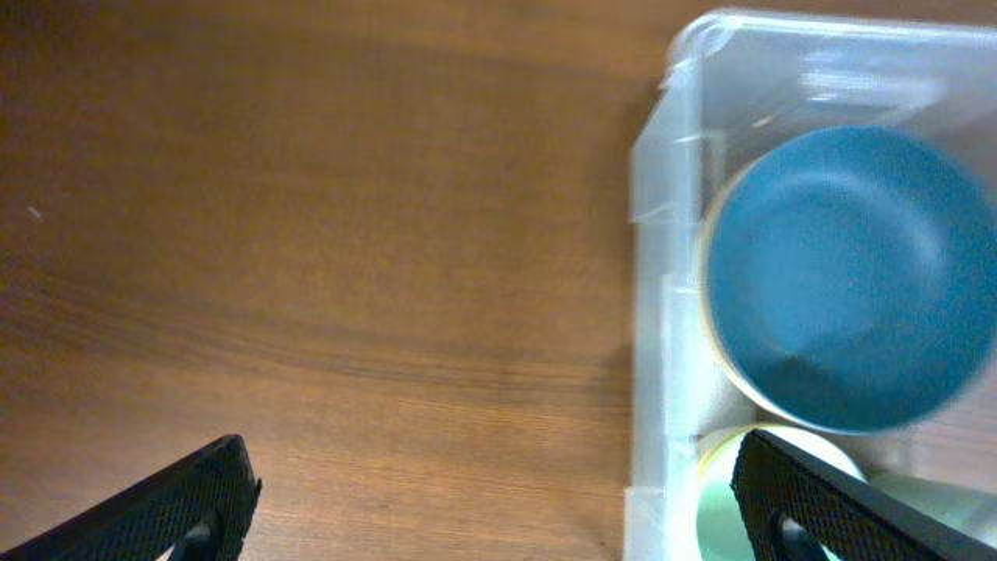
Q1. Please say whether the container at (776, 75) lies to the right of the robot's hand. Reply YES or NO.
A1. YES

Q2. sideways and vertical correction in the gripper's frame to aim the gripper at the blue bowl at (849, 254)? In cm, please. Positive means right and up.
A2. 26.4, -7.6

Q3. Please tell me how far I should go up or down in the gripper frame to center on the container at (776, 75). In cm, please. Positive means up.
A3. 5.0

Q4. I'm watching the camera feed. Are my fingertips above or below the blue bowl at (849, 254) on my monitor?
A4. below

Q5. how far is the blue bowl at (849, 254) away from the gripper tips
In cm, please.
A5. 39.2

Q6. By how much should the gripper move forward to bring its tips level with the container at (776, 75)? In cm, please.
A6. 27.4

